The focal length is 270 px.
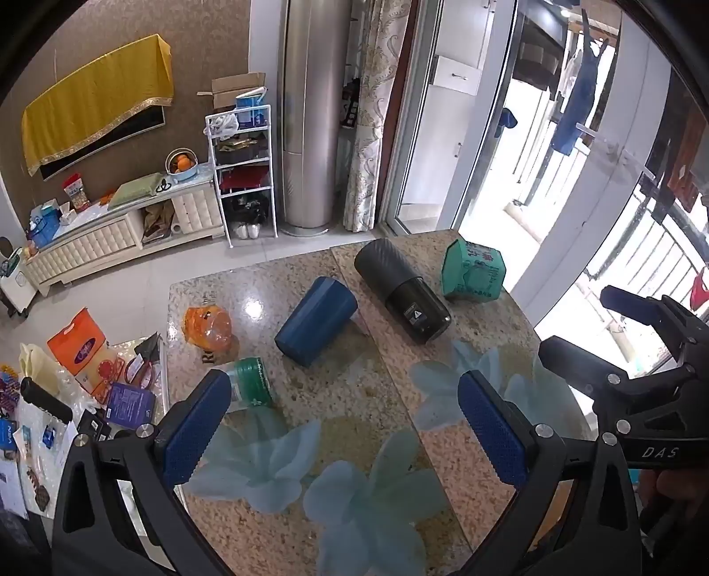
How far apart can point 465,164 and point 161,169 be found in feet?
5.50

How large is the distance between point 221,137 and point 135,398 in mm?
1010

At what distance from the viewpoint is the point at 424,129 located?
1.19 metres

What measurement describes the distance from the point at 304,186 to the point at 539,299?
1.17 m

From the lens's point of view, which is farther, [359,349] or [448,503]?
[359,349]

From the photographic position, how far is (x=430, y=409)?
13.81 inches

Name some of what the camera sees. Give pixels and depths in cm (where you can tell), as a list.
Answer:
- black cylinder cup [401,290]: 40.7 cm
- green paper box [473,270]: 42.5 cm
- green lid [246,381]: 30.0 cm
- cluttered low table [89,399]
- speckled stone table [399,399]: 36.1 cm
- dark blue cup [316,319]: 37.1 cm

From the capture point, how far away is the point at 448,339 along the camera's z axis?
0.43 metres

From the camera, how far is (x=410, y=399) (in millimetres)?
362

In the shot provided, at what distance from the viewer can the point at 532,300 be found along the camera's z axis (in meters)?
0.91

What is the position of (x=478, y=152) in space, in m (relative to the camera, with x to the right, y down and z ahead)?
(0.669, -0.720, 1.118)

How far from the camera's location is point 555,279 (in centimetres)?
77.2

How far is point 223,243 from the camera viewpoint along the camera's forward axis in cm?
146.1

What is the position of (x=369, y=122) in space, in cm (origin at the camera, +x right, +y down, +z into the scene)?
(11.5, -87.0, 116.2)

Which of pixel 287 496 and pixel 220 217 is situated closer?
pixel 287 496

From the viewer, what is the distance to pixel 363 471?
289 millimetres

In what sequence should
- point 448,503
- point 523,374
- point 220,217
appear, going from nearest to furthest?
point 448,503, point 523,374, point 220,217

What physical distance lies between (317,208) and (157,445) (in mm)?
1408
